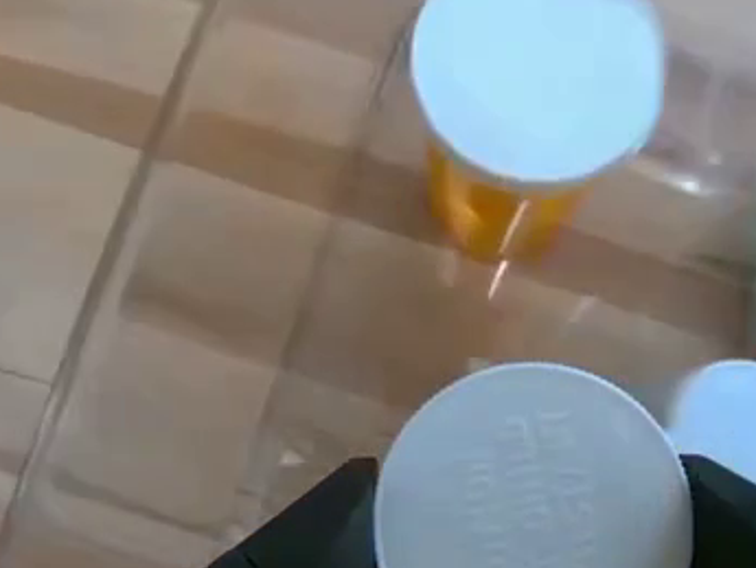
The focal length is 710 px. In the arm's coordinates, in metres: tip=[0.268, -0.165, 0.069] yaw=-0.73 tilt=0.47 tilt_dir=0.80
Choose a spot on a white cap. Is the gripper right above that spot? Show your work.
White cap: pixel (533, 507)
Going straight down, the gripper lands at: (535, 486)
Offset right in the image ≈ -0.002 m
Offset up in the image ≈ -0.002 m
Image right, in the arm's axes = (cos(yaw), sin(yaw)) = (cos(-0.73), sin(-0.73)) = (0.745, -0.667)
Image up, in the arm's axes = (-sin(yaw), cos(yaw)) = (0.667, 0.745)
Move = offset right * image right + offset up * image up = -0.002 * (0.745, -0.667) + (-0.002) * (0.667, 0.745) = (-0.003, 0.000) m
Goal = tip + move = (0.268, -0.165) + (-0.003, 0.000) = (0.265, -0.165) m
Distance to move = sqrt((-0.003)^2 + 0.000^2) = 0.003 m
Lined up (within 0.02 m)? 0.003 < 0.02, so yes
